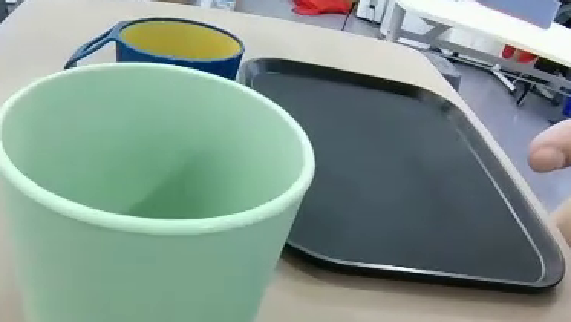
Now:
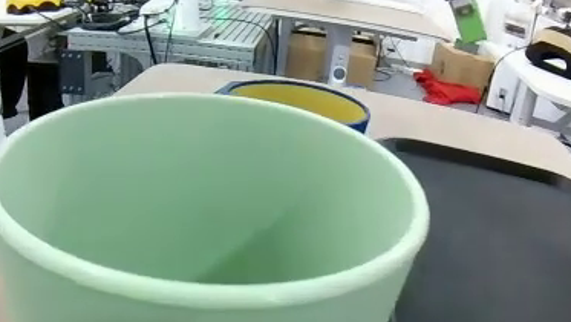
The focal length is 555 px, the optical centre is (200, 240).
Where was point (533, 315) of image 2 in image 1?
[395, 212]
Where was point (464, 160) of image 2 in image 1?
[331, 76]
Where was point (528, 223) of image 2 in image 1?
[391, 132]
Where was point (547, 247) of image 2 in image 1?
[408, 153]
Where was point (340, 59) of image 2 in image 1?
out of view
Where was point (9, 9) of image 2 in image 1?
out of view
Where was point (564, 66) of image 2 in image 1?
out of view
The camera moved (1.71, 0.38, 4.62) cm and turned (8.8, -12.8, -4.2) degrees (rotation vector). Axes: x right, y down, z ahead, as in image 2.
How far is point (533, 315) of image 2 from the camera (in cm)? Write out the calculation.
Match in image 1: (395, 212)
Lens distortion: too large to triangulate
Estimated depth ≈ 32.4 cm
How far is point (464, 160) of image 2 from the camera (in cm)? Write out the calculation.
Match in image 1: (331, 76)
Lens distortion: too large to triangulate
Estimated depth ≈ 53.3 cm
